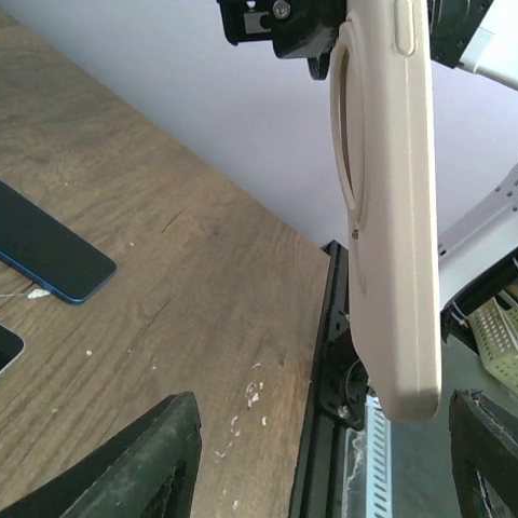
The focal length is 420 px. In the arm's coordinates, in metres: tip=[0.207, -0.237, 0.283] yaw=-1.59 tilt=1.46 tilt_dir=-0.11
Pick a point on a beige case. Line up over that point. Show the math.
Beige case: at (380, 54)
Spot straight below the gripper: below the image
Offset right in the image ≈ -0.033 m
Offset up in the image ≈ 0.034 m
Image right, in the arm's axes = (cos(yaw), sin(yaw)) = (cos(-1.59), sin(-1.59)) = (-0.019, -1.000)
Image up, in the arm's axes = (-sin(yaw), cos(yaw)) = (1.000, -0.019)
Move = offset right × image right + offset up × image up = -0.033 × (-0.019, -1.000) + 0.034 × (1.000, -0.019) = (0.035, 0.032) m
Target = tip + move = (0.207, -0.237) + (0.035, 0.032) = (0.242, -0.205) m
Distance to move = √(0.035² + 0.032²) = 0.047 m
Already lined up (within 0.02 m)? 0.047 ≥ 0.02, so no
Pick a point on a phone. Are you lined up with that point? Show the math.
Phone: at (11, 227)
Spot straight below the gripper: below the image
Offset right in the image ≈ -0.166 m
Offset up in the image ≈ 0.280 m
Image right, in the arm's axes = (cos(yaw), sin(yaw)) = (cos(-1.59), sin(-1.59)) = (-0.019, -1.000)
Image up, in the arm's axes = (-sin(yaw), cos(yaw)) = (1.000, -0.019)
Move = offset right × image right + offset up × image up = -0.166 × (-0.019, -1.000) + 0.280 × (1.000, -0.019) = (0.283, 0.161) m
Target = tip + move = (0.207, -0.237) + (0.283, 0.161) = (0.490, -0.076) m
Distance to move = √(0.283² + 0.161²) = 0.326 m
Lined up (within 0.02 m)? 0.326 ≥ 0.02, so no
